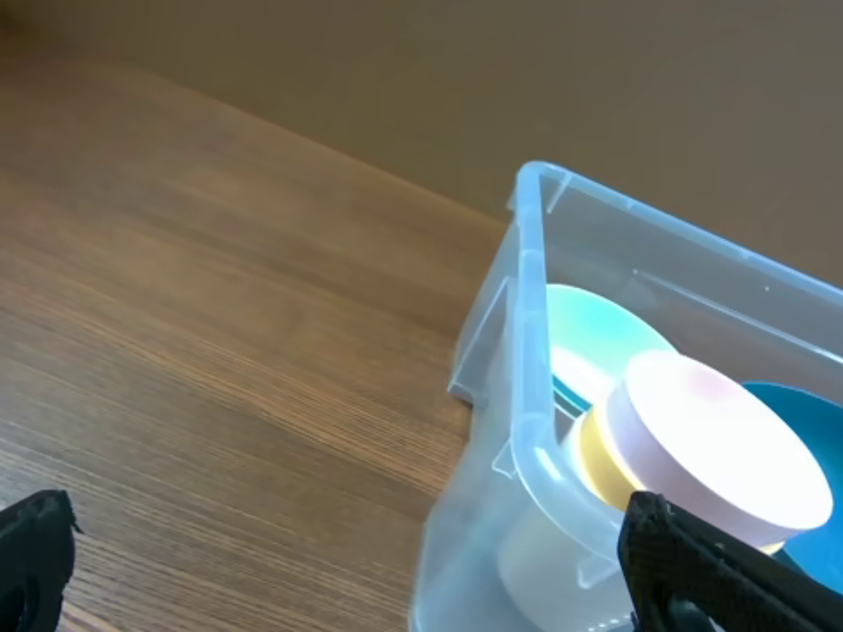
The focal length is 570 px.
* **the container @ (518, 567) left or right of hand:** right
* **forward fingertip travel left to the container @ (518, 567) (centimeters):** 5.5
